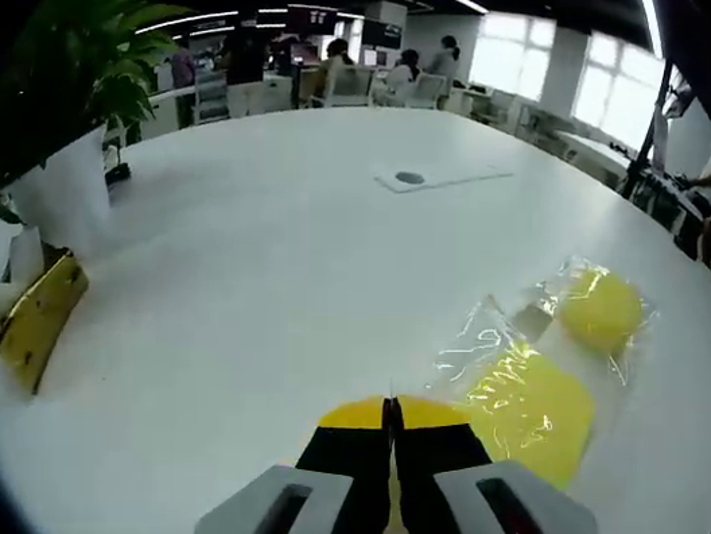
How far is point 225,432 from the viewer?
0.126 metres

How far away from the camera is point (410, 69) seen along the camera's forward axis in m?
2.401

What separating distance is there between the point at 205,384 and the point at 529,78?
565.0cm

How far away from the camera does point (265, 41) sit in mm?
1846

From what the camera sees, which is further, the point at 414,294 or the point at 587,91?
the point at 587,91

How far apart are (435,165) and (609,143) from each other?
15.437 ft

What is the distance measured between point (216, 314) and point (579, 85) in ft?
17.615

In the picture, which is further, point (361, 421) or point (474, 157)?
point (474, 157)

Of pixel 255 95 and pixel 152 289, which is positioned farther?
pixel 255 95

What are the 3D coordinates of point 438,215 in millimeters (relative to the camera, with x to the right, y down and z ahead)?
(94, -60, 315)

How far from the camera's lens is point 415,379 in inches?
6.31

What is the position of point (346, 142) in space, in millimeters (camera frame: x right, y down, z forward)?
(-21, -237, 510)

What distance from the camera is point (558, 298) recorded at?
0.677 ft

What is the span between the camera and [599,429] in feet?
0.384

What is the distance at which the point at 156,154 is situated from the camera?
1.569 ft

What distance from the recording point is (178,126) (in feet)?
6.889

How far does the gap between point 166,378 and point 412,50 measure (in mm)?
3313
